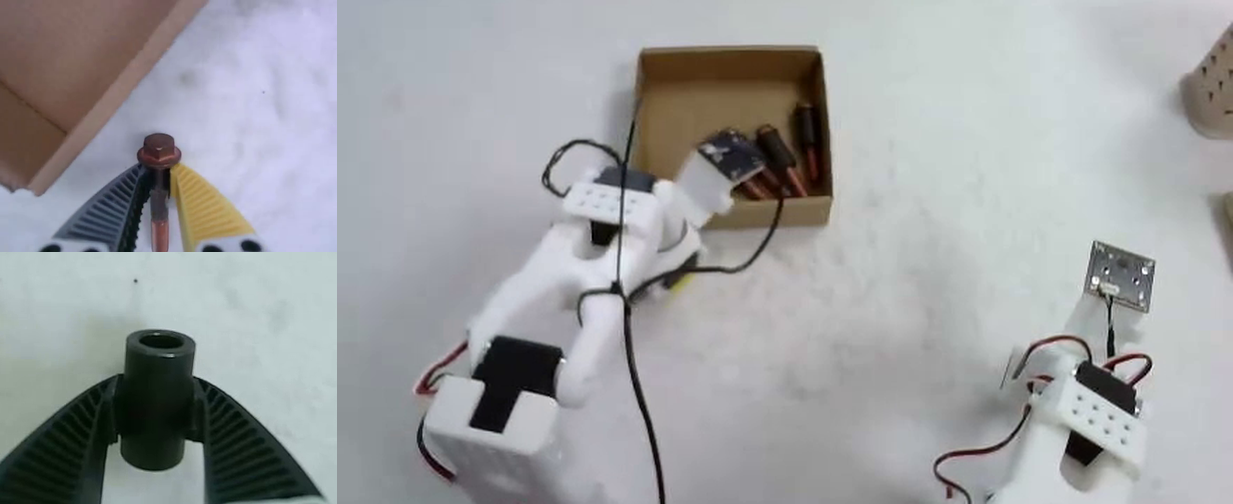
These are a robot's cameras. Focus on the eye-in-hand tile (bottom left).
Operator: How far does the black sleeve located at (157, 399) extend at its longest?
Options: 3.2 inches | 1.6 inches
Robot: 1.6 inches
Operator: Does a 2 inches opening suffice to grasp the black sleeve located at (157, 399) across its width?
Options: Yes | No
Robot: Yes
